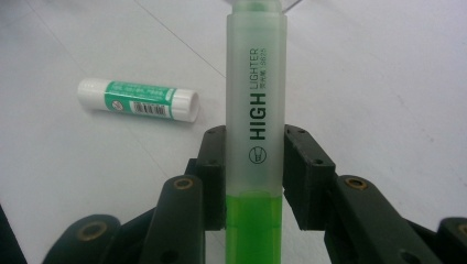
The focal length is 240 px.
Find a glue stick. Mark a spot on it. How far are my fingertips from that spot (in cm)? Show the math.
Where the fingertips would meet: at (251, 150), depth ~ 11.2 cm
Glue stick: at (137, 99), depth ~ 18.2 cm
Forward = object depth - fingertip depth = 18.2 - 11.2 = 7.0 cm
Right of the fingertips ~ -8.2 cm
Down from the fingertips ~ -3.3 cm
Total distance = sqrt(forward**2 + right**2 + down**2) = sqrt(7.0**2 + (-8.2)**2 + (-3.3)**2) = 11.3 cm
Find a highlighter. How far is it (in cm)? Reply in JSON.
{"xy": [256, 110], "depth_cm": 8.0}
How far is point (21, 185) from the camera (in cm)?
18.7
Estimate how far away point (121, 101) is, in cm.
18.6
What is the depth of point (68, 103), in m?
0.215
